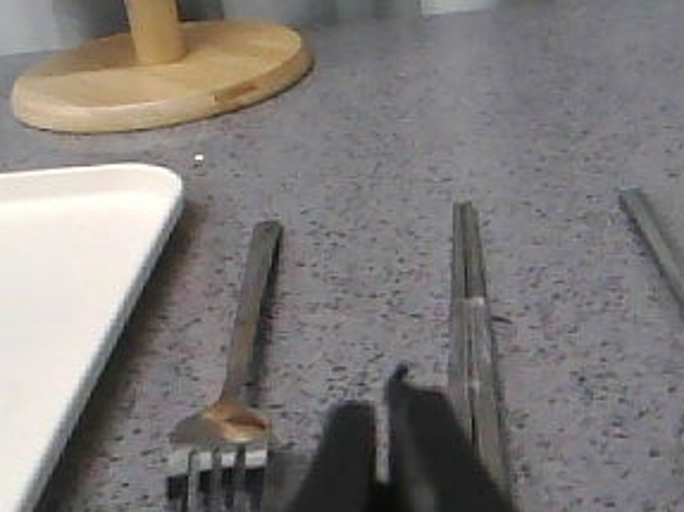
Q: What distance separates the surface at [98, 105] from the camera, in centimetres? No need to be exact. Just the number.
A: 54
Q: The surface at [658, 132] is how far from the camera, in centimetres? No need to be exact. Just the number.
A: 46
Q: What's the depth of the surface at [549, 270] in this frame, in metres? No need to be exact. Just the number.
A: 0.36
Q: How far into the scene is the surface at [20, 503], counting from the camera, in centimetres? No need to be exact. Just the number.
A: 27
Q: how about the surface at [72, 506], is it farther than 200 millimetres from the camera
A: Yes
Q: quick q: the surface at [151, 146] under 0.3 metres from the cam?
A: No
